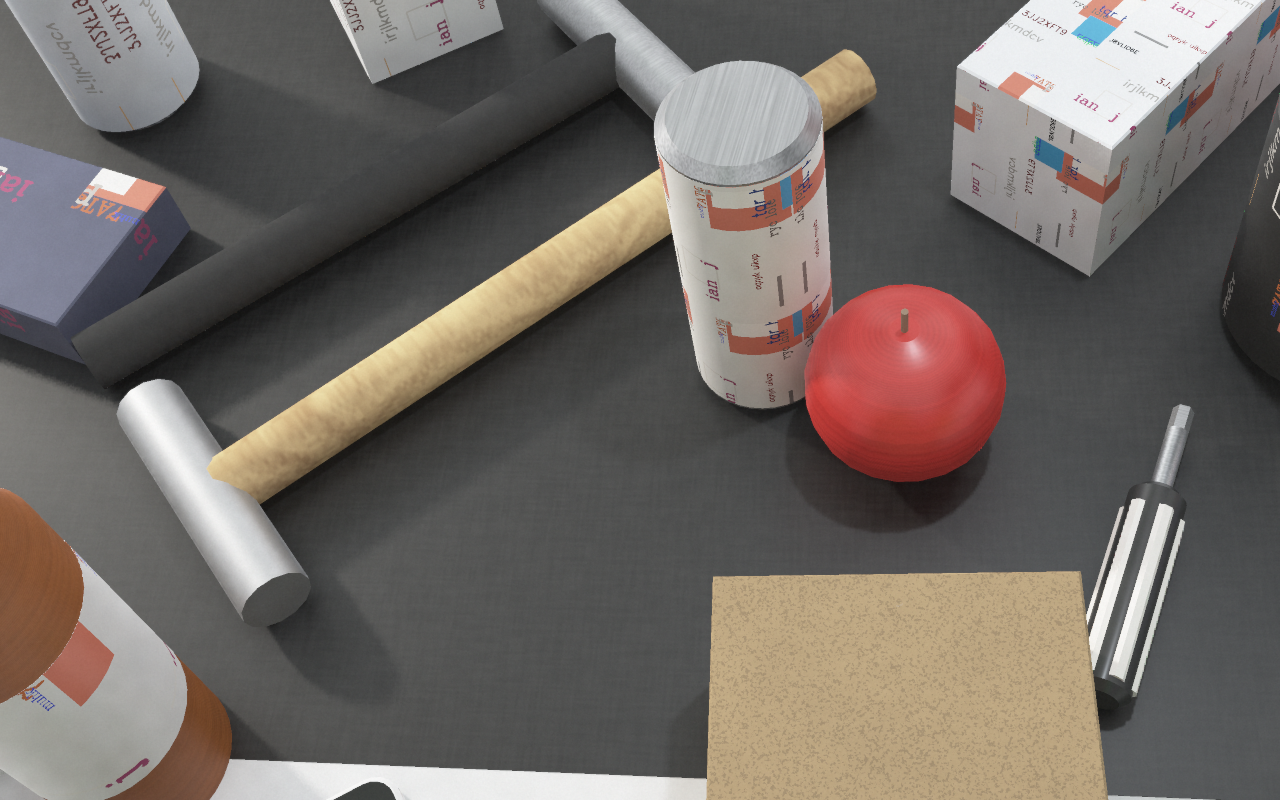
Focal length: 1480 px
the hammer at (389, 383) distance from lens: 56 centimeters
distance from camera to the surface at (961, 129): 57 centimeters
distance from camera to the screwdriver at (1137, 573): 48 centimeters
